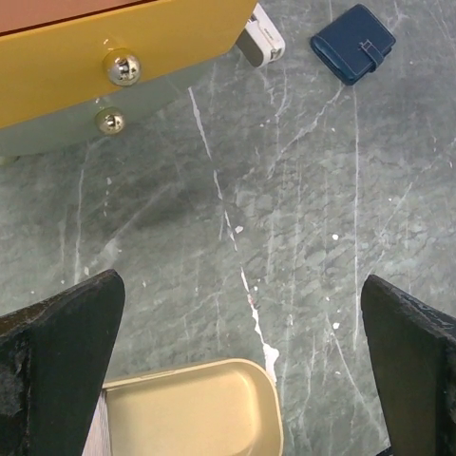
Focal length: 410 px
What lateral offset separates the grained navy cover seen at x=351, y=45 from the gripper's fingertips?
Answer: Something like 11.8 cm right.
Along the approach vector, what's the offset from the TCP to the grained navy cover?
Answer: About 41.5 cm along the axis.
